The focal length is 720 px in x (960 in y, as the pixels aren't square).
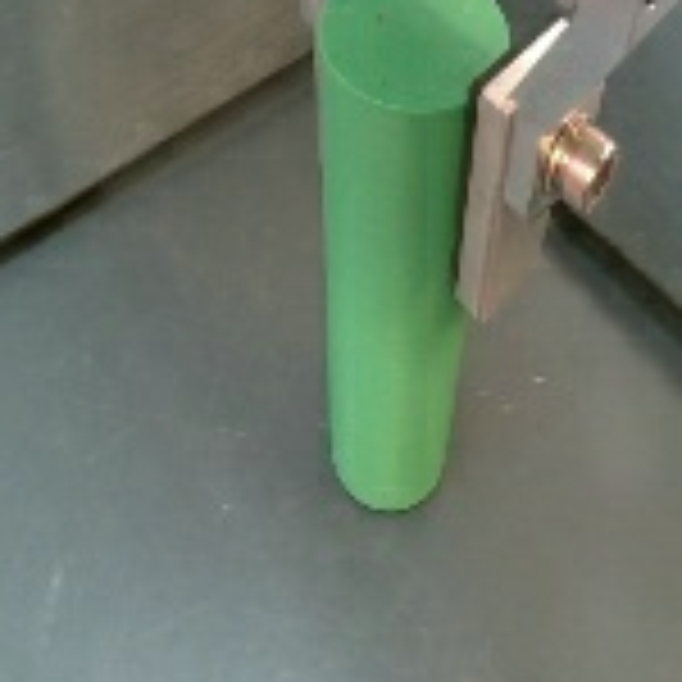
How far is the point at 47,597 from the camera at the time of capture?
0.594 feet

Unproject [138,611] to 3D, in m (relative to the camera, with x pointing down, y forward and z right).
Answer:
(0.050, 0.179, -0.050)

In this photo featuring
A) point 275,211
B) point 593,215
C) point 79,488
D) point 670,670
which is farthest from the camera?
point 275,211

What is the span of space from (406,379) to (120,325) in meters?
0.11

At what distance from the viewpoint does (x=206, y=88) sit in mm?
256

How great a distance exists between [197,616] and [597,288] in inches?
5.59

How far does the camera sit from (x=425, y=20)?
0.12m

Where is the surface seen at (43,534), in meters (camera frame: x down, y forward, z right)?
(0.038, 0.189, -0.078)

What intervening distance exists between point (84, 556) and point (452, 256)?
11.4 cm

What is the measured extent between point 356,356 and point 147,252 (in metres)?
0.11

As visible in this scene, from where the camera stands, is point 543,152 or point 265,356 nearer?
point 543,152

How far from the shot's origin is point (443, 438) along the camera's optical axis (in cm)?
17.8

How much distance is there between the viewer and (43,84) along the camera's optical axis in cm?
23.2

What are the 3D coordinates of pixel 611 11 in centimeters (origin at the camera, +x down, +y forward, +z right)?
(-3.3, 9.2, 3.6)

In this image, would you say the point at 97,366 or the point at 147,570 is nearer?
the point at 147,570

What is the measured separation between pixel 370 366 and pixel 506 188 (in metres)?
0.05

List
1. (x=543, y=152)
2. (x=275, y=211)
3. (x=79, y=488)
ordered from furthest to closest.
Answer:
(x=275, y=211), (x=79, y=488), (x=543, y=152)

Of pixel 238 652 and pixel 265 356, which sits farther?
pixel 265 356

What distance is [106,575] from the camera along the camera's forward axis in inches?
7.22

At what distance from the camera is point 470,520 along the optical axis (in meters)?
0.19

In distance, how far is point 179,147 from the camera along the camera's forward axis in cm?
25.8

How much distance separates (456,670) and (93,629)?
8.9 cm

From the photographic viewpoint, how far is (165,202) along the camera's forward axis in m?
0.25
